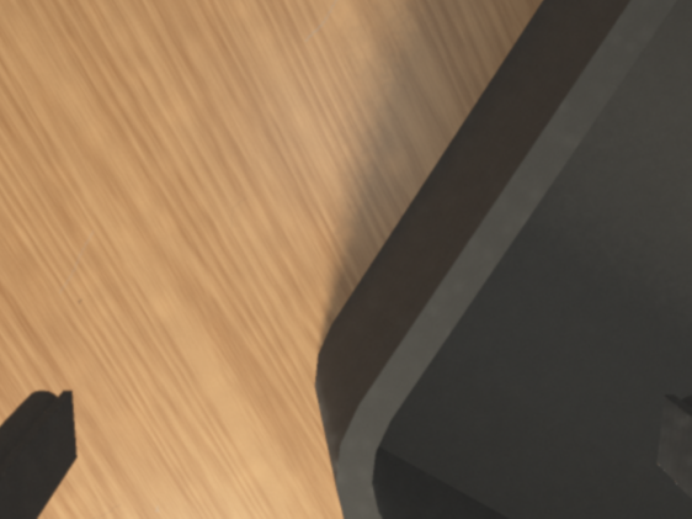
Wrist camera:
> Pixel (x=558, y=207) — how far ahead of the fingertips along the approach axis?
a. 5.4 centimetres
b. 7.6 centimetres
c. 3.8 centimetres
a
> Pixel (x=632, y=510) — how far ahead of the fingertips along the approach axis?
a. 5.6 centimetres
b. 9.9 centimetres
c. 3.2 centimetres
a
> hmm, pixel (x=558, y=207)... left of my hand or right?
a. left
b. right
b
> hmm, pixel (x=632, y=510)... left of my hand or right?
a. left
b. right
b
